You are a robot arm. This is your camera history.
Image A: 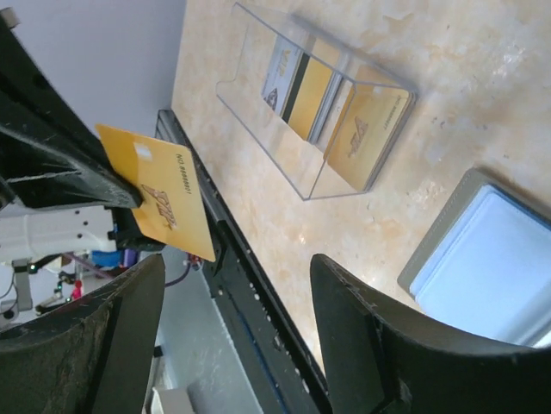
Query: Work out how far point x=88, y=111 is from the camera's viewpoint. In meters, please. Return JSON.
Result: {"result_m": 0.733}
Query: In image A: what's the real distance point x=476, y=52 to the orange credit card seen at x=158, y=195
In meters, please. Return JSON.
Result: {"result_m": 0.209}
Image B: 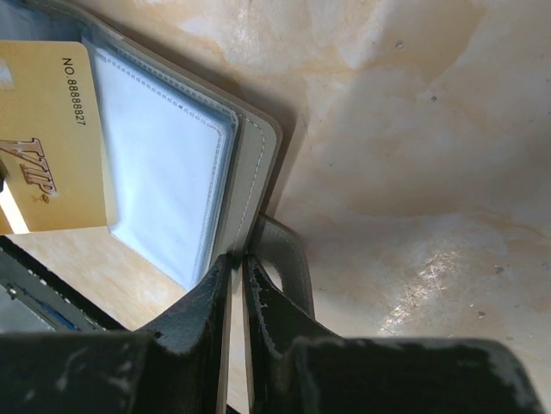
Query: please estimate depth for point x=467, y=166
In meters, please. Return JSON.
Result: {"result_m": 0.088}
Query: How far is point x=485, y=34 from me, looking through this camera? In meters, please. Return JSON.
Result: {"result_m": 0.072}
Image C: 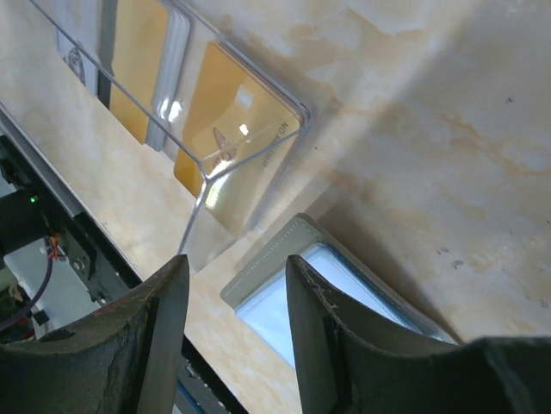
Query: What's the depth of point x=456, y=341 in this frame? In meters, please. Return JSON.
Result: {"result_m": 0.160}
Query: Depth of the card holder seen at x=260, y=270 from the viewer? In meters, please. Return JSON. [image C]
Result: {"result_m": 0.188}
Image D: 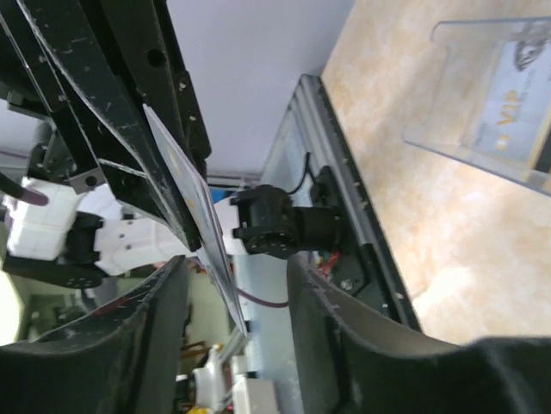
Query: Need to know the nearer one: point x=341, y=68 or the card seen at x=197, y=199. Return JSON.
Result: {"result": "card seen at x=197, y=199"}
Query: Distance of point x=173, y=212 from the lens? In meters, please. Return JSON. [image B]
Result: {"result_m": 0.140}
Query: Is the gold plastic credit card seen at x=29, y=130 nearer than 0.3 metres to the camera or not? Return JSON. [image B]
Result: {"result": true}
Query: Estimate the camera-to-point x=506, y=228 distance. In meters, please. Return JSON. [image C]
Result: {"result_m": 0.128}
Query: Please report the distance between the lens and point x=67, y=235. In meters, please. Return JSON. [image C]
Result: {"result_m": 0.412}
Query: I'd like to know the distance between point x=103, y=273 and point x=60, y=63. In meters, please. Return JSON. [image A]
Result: {"result_m": 0.611}
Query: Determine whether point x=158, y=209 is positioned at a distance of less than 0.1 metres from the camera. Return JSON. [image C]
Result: {"result": false}
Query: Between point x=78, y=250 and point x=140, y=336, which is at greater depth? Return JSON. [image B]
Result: {"result": "point x=78, y=250"}
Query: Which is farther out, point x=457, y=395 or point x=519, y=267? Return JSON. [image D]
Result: {"result": "point x=519, y=267"}
